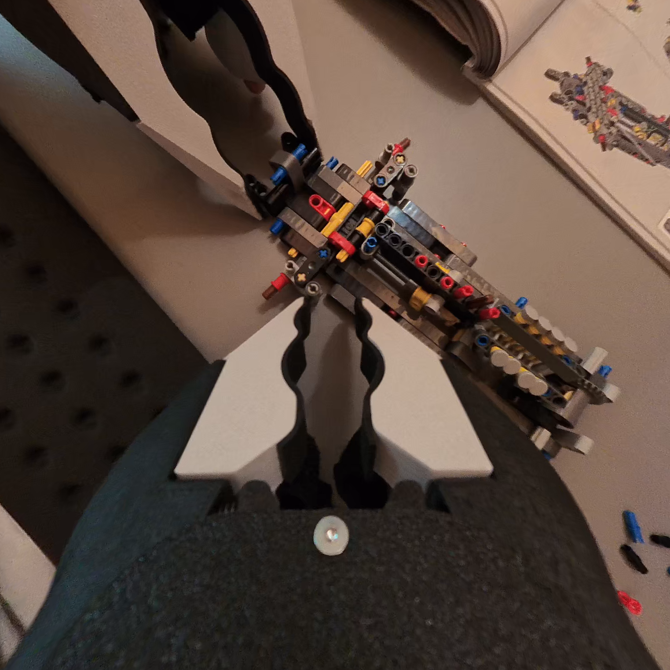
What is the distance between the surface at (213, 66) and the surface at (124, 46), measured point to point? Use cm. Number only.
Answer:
9.1
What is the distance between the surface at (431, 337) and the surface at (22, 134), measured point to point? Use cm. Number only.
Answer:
24.6
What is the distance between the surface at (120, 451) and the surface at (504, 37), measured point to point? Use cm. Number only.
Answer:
29.4
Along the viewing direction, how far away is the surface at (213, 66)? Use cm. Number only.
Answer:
17.3
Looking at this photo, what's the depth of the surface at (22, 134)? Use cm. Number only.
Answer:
15.8
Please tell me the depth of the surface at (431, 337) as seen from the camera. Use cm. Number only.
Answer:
16.4
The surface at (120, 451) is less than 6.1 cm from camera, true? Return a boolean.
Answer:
False
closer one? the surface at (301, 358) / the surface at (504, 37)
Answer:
surface at (301, 358)
